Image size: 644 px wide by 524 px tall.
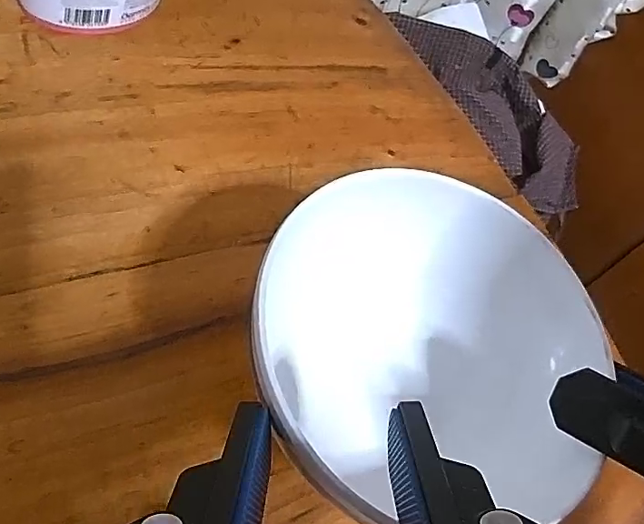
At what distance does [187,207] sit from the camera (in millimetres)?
231

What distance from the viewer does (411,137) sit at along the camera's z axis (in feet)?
1.03

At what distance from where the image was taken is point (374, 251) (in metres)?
0.17

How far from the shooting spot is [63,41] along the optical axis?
25.7 centimetres

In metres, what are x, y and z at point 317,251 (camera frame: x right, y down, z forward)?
(-0.001, -0.003, 0.154)

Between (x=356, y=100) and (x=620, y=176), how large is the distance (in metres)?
0.73

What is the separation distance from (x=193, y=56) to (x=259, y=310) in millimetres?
208

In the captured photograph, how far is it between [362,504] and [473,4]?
0.85 metres

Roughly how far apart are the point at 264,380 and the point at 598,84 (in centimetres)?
92.5

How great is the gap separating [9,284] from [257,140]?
13.7 centimetres

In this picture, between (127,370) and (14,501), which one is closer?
(14,501)

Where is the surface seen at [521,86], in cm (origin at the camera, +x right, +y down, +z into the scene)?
(26.6, -23.5, 68.7)

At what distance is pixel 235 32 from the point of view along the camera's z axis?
1.026ft

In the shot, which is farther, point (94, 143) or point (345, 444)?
point (94, 143)

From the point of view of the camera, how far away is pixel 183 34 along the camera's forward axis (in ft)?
0.97

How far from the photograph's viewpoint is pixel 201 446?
17.9 cm

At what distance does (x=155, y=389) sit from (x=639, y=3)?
860 millimetres

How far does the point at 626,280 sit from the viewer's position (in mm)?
889

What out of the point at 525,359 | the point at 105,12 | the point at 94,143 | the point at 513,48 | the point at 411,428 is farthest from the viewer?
the point at 513,48

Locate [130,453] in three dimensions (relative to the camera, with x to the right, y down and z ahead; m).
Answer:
(-0.063, 0.063, 0.169)

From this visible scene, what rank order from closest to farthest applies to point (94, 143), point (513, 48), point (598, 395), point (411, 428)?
point (411, 428) → point (598, 395) → point (94, 143) → point (513, 48)

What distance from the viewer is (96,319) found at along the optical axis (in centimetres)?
18.9

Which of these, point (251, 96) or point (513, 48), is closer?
point (251, 96)
